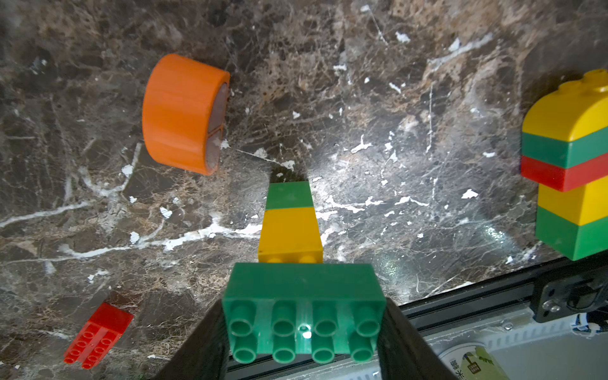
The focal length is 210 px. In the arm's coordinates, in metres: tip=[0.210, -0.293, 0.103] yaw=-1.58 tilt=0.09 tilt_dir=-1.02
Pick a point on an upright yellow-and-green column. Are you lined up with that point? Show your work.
Upright yellow-and-green column: pixel (289, 226)
Going straight down, the gripper lands at: (301, 310)
Error right in the image ≈ -0.004 m
Error up in the image ≈ 0.019 m
Image right, in the arm's axes = (cos(yaw), sin(yaw)) = (cos(-1.58), sin(-1.58)) = (-0.009, -1.000)
Image up, in the arm's axes = (-sin(yaw), cos(yaw)) = (1.000, -0.009)
Move = error right × image right + error up × image up = -0.004 × (-0.009, -1.000) + 0.019 × (1.000, -0.009) = (0.019, 0.004) m
New position = tip + move = (0.210, -0.293) + (0.019, 0.004) = (0.229, -0.289) m
Length of the move = √(0.019² + 0.004²) = 0.019 m
Lined up (within 0.02 m)? 0.019 < 0.02, so yes
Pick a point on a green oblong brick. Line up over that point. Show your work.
Green oblong brick: pixel (302, 316)
Going straight down, the gripper lands at: (301, 310)
Error right in the image ≈ -0.001 m
Error up in the image ≈ 0.011 m (measured parallel to the ground, though from here the point appears below the landing spot)
Image right, in the arm's axes = (cos(yaw), sin(yaw)) = (cos(-1.58), sin(-1.58)) = (-0.009, -1.000)
Image up, in the arm's axes = (-sin(yaw), cos(yaw)) = (1.000, -0.009)
Move = error right × image right + error up × image up = -0.001 × (-0.009, -1.000) + 0.011 × (1.000, -0.009) = (0.011, 0.001) m
New position = tip + move = (0.210, -0.293) + (0.011, 0.001) = (0.221, -0.292) m
Length of the move = √(0.011² + 0.001²) = 0.011 m
Already lined up (within 0.02 m)? 0.011 < 0.02, so yes
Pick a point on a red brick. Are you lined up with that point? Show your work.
Red brick: pixel (98, 336)
Going straight down, the gripper lands at: (301, 310)
Error right in the image ≈ -0.188 m
Error up in the image ≈ -0.115 m
Image right, in the arm's axes = (cos(yaw), sin(yaw)) = (cos(-1.58), sin(-1.58)) = (-0.009, -1.000)
Image up, in the arm's axes = (-sin(yaw), cos(yaw)) = (1.000, -0.009)
Move = error right × image right + error up × image up = -0.188 × (-0.009, -1.000) + (-0.115) × (1.000, -0.009) = (-0.113, 0.189) m
New position = tip + move = (0.210, -0.293) + (-0.113, 0.189) = (0.097, -0.104) m
Length of the move = √((-0.113)² + 0.189²) = 0.220 m
Lined up (within 0.02 m)? 0.220 ≥ 0.02, so no
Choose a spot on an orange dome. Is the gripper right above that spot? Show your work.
Orange dome: pixel (180, 115)
Going straight down, the gripper lands at: (301, 310)
Error right in the image ≈ -0.059 m
Error up in the image ≈ 0.074 m
Image right, in the arm's axes = (cos(yaw), sin(yaw)) = (cos(-1.58), sin(-1.58)) = (-0.009, -1.000)
Image up, in the arm's axes = (-sin(yaw), cos(yaw)) = (1.000, -0.009)
Move = error right × image right + error up × image up = -0.059 × (-0.009, -1.000) + 0.074 × (1.000, -0.009) = (0.075, 0.058) m
New position = tip + move = (0.210, -0.293) + (0.075, 0.058) = (0.285, -0.235) m
Length of the move = √(0.075² + 0.058²) = 0.095 m
Lined up (within 0.02 m)? 0.095 ≥ 0.02, so no
